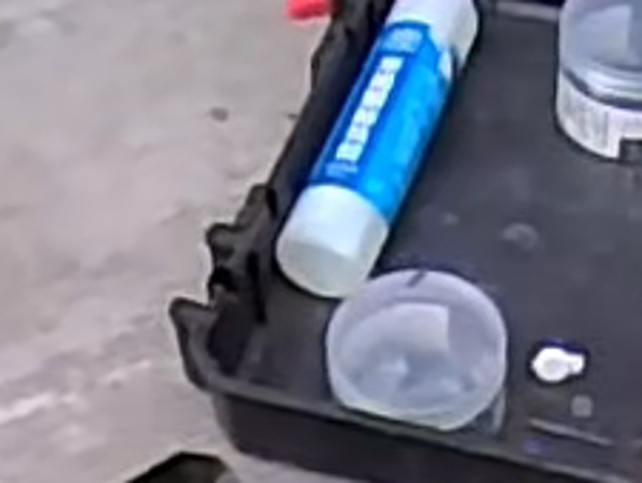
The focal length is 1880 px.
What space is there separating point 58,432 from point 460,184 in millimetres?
266

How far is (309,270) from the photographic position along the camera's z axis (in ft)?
3.113

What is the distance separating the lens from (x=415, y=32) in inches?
40.87

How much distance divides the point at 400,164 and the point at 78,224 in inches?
7.13

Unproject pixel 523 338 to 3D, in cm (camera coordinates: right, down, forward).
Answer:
(10.4, 5.0, 95.8)

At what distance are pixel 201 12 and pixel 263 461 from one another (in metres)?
0.339

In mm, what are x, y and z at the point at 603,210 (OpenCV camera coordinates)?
(154, -17, 1023)

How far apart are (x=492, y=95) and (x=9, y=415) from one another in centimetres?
33.2

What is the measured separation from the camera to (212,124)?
107.3 cm

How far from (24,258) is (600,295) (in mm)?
308

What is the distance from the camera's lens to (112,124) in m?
1.078

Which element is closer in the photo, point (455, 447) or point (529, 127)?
point (455, 447)

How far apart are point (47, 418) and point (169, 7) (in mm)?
315

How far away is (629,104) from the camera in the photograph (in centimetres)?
102.8

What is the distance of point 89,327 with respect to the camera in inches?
38.44

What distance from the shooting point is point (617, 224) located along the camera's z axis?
101.8 cm

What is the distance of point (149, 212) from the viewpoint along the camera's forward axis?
102.7cm

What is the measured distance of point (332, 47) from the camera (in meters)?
1.030

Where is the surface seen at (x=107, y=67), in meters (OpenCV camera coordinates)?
(-0.125, -0.102, 1.112)
